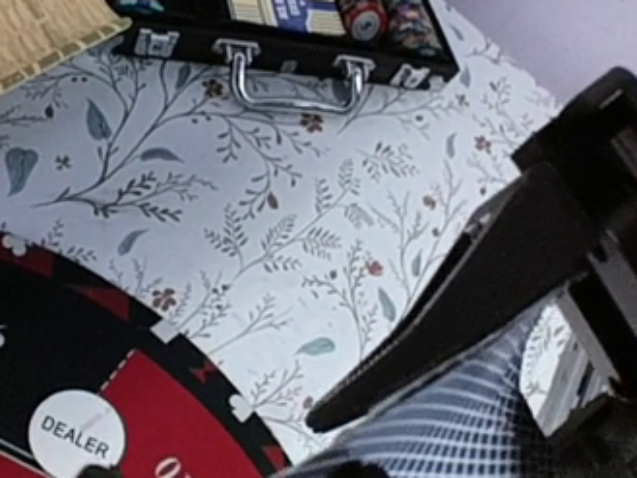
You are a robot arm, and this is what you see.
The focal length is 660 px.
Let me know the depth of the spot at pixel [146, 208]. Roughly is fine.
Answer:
0.38 m.
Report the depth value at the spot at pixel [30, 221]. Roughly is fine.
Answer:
0.34 m.
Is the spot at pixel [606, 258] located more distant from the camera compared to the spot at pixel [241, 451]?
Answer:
No.
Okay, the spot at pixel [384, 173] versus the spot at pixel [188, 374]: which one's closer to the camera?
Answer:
The spot at pixel [188, 374].
